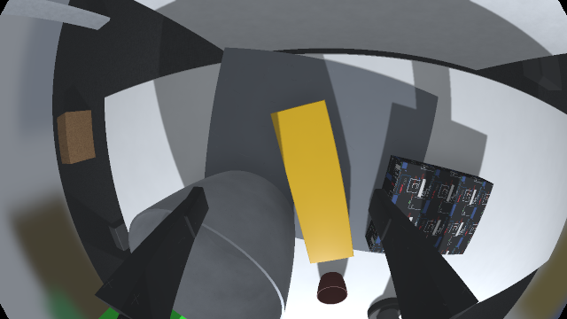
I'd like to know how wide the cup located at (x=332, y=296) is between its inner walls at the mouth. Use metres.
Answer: 0.054
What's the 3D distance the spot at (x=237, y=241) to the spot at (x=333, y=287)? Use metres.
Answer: 0.299
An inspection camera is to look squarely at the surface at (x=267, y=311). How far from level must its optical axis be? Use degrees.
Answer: 0
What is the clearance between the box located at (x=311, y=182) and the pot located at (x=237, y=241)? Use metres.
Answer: 0.013
